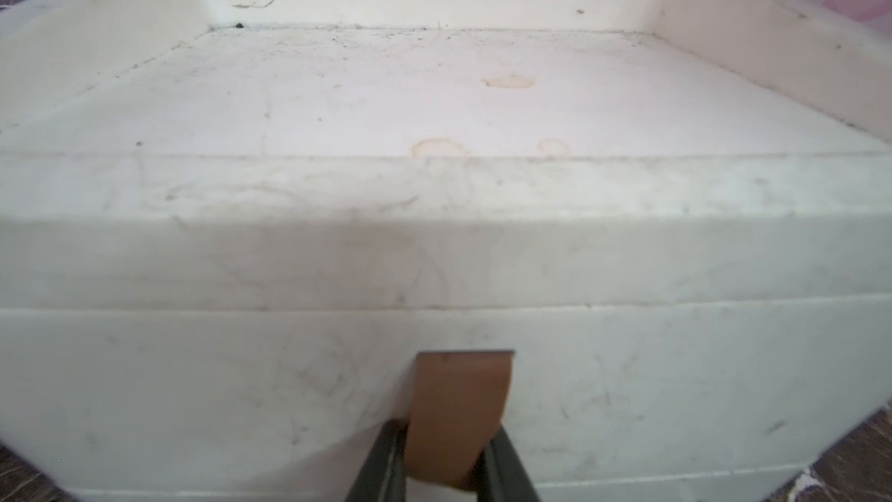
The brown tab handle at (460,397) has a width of 1.9 cm.
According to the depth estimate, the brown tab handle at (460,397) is 7.4 cm from the camera.
